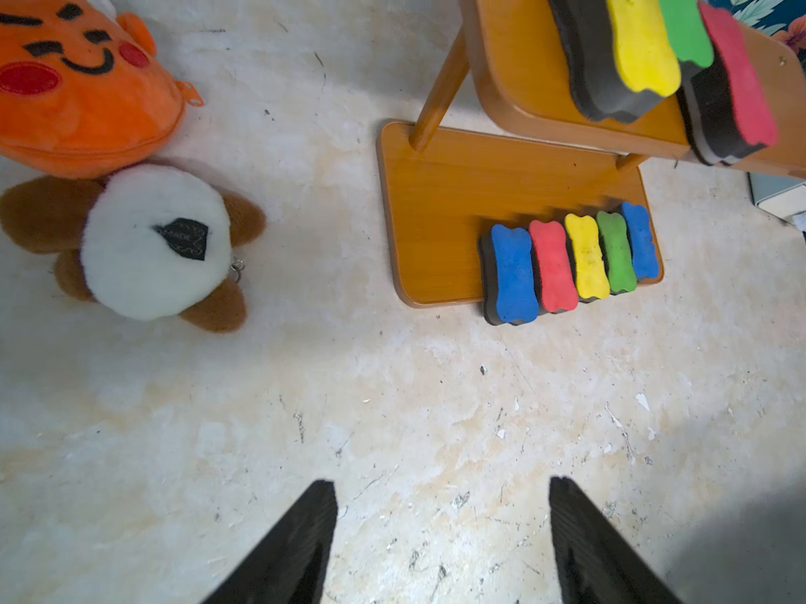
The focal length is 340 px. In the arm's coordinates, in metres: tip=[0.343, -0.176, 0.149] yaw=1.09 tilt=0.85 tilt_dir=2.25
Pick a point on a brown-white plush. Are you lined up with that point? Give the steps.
Brown-white plush: pixel (143, 233)
Where the gripper would land if it went straight down: (359, 449)
Offset right in the picture ≈ -0.114 m
Offset up in the picture ≈ 0.097 m
Picture right, in the arm's axes = (cos(yaw), sin(yaw)) = (cos(1.09), sin(1.09)) = (0.462, 0.887)
Picture up, in the arm's axes = (-sin(yaw), cos(yaw)) = (-0.887, 0.462)
Move = offset right * picture right + offset up * picture up = -0.114 * (0.462, 0.887) + 0.097 * (-0.887, 0.462) = (-0.139, -0.056) m
Target = tip + move = (0.343, -0.176) + (-0.139, -0.056) = (0.204, -0.232) m
Length of the move = sqrt((-0.139)^2 + (-0.056)^2) = 0.150 m
Lined up (within 0.02 m)? 0.150 >= 0.02, so no
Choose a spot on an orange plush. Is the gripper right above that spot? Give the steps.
Orange plush: pixel (83, 103)
Where the gripper would land if it went straight down: (359, 449)
Offset right in the picture ≈ -0.138 m
Offset up in the picture ≈ 0.142 m
Picture right, in the arm's axes = (cos(yaw), sin(yaw)) = (cos(1.09), sin(1.09)) = (0.462, 0.887)
Picture up, in the arm's axes = (-sin(yaw), cos(yaw)) = (-0.887, 0.462)
Move = offset right * picture right + offset up * picture up = -0.138 * (0.462, 0.887) + 0.142 * (-0.887, 0.462) = (-0.190, -0.057) m
Target = tip + move = (0.343, -0.176) + (-0.190, -0.057) = (0.153, -0.233) m
Length of the move = sqrt((-0.190)^2 + (-0.057)^2) = 0.198 m
Lined up (within 0.02 m)? 0.198 >= 0.02, so no
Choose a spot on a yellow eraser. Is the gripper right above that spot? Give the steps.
Yellow eraser: pixel (580, 225)
Where the gripper would land if it went straight down: (359, 449)
Offset right in the picture ≈ 0.169 m
Offset up in the picture ≈ 0.166 m
Picture right, in the arm's axes = (cos(yaw), sin(yaw)) = (cos(1.09), sin(1.09)) = (0.462, 0.887)
Picture up, in the arm's axes = (-sin(yaw), cos(yaw)) = (-0.887, 0.462)
Move = offset right * picture right + offset up * picture up = 0.169 * (0.462, 0.887) + 0.166 * (-0.887, 0.462) = (-0.069, 0.227) m
Target = tip + move = (0.343, -0.176) + (-0.069, 0.227) = (0.274, 0.051) m
Length of the move = sqrt((-0.069)^2 + 0.227^2) = 0.237 m
Lined up (within 0.02 m)? 0.237 >= 0.02, so no
